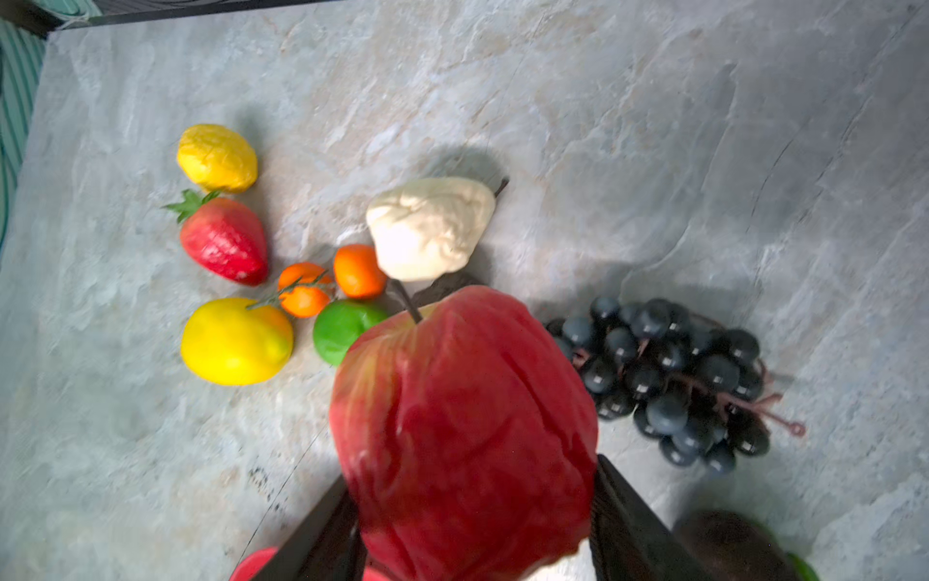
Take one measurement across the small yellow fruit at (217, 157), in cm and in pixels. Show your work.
True span ≈ 5.4 cm
Opposite edges: (215, 189), (220, 125)
Span in pixels = √((220 - 215)² + (189 - 125)²) = 64 px
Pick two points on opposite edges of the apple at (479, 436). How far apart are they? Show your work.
True span ≈ 6.0 cm
Opposite edges: (345, 478), (592, 402)
Span in pixels = √((592 - 345)² + (478 - 402)²) = 258 px
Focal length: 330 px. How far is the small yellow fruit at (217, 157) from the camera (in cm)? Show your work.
Depth = focal length × true span / span in pixels = 330 × 5.4 / 64 = 27.8 cm
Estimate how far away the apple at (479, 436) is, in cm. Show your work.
Depth = focal length × true span / span in pixels = 330 × 6.0 / 258 = 7.7 cm
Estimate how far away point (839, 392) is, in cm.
18.8
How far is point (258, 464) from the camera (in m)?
0.292
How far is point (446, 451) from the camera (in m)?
0.070
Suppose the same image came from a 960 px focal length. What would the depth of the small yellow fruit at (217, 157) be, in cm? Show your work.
Depth = focal length × true span / span in pixels = 960 × 5.4 / 64 = 81.0 cm
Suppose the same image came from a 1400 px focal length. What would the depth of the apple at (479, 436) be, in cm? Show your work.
Depth = focal length × true span / span in pixels = 1400 × 6.0 / 258 = 32.6 cm
